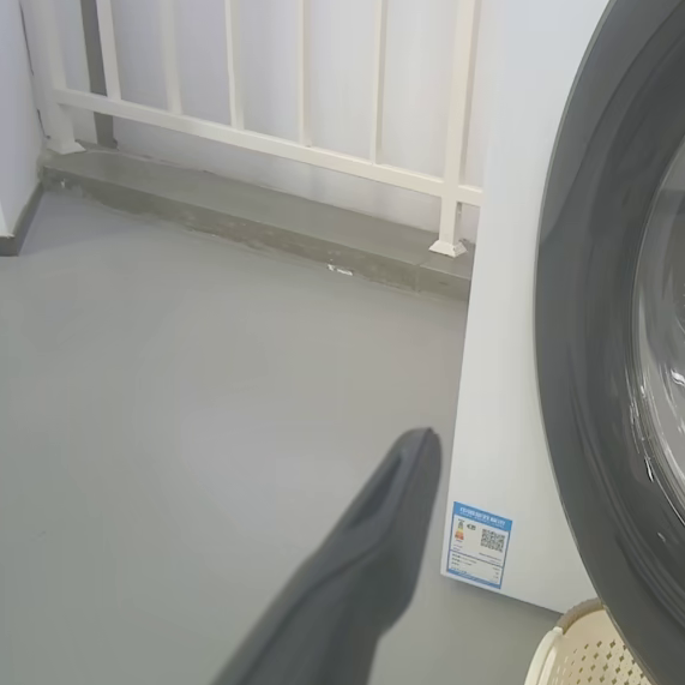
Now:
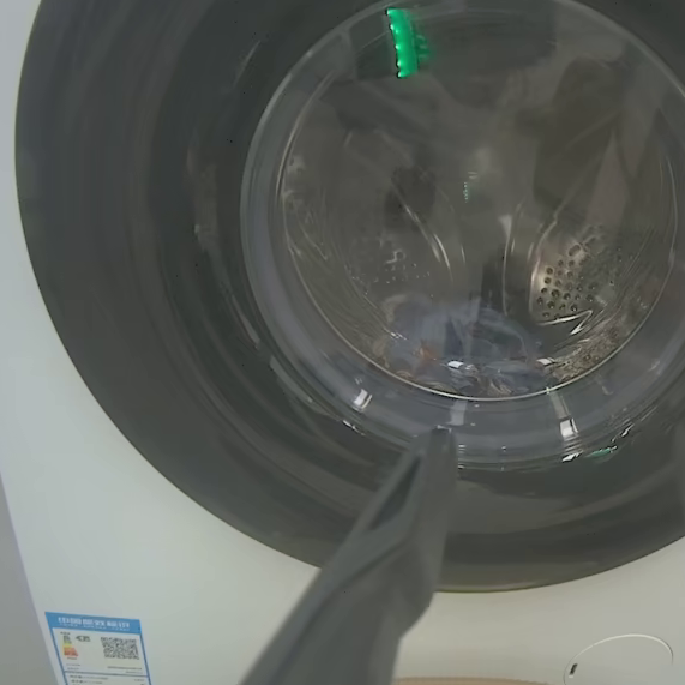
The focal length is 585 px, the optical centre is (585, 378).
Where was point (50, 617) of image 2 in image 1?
[456, 506]
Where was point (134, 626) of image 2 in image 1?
[507, 525]
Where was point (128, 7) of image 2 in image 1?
[627, 94]
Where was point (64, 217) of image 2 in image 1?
[557, 228]
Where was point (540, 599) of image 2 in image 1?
out of view
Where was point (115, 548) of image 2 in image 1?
[511, 464]
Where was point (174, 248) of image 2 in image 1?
[610, 253]
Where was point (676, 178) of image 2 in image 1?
out of view
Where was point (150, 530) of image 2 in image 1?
[537, 454]
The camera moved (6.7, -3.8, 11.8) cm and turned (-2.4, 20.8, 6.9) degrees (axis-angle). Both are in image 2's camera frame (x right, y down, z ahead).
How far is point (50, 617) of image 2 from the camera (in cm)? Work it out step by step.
Match in image 1: (456, 506)
Lens distortion: too large to triangulate
Depth by eye ≈ 42.0 cm
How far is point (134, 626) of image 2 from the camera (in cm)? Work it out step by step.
Match in image 1: (507, 525)
Lens distortion: too large to triangulate
Depth by eye ≈ 43.7 cm
